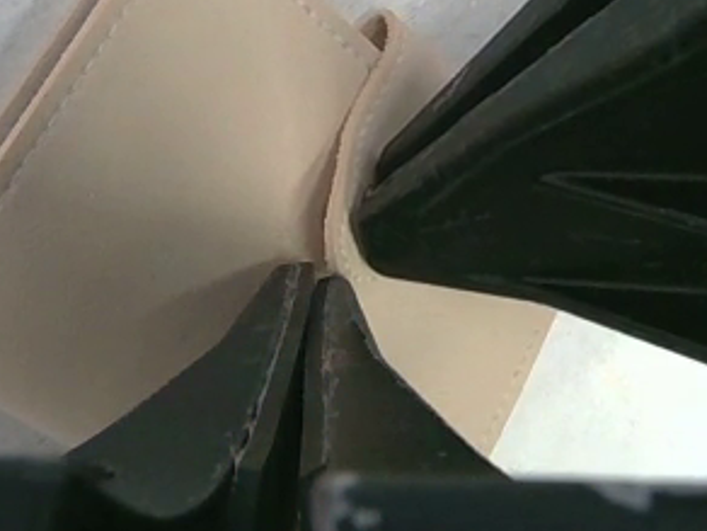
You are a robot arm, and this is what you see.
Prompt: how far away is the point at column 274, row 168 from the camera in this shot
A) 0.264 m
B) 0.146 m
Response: B)

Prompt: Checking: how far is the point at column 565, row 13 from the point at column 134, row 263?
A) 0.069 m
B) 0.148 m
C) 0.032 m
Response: A)

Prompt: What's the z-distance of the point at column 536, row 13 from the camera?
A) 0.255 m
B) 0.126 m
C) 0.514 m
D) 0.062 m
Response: B)

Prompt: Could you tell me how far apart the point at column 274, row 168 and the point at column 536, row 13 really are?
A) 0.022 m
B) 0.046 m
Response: B)

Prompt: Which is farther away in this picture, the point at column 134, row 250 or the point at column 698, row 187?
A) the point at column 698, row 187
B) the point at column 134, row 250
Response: B)

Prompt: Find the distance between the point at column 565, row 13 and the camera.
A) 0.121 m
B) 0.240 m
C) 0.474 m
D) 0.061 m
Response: A)

